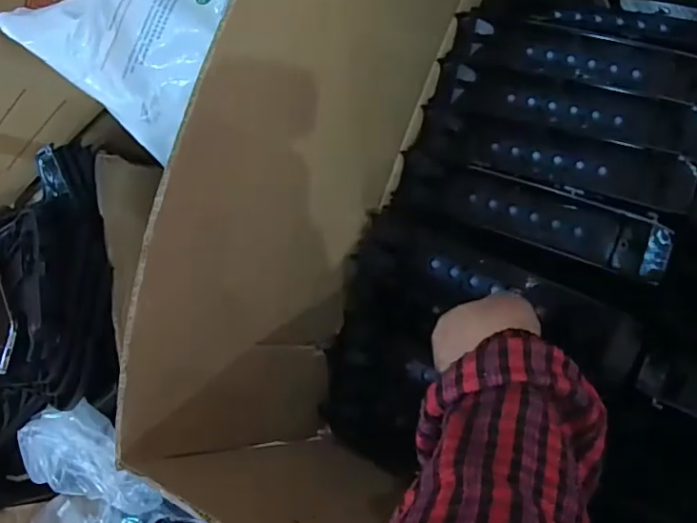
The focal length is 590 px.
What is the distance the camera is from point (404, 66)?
52.5cm

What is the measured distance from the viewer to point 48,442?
0.549 m

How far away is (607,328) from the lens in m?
0.367

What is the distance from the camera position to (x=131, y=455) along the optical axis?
15.71 inches

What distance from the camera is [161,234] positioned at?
0.381m

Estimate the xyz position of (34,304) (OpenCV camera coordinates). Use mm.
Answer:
(-344, 33, 570)

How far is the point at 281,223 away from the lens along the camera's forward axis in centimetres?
46.1

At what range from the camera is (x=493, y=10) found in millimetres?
557

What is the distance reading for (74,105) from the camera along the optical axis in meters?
0.614

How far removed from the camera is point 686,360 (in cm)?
38.7

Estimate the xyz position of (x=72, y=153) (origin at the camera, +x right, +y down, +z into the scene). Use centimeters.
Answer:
(-32.3, -13.0, 61.7)
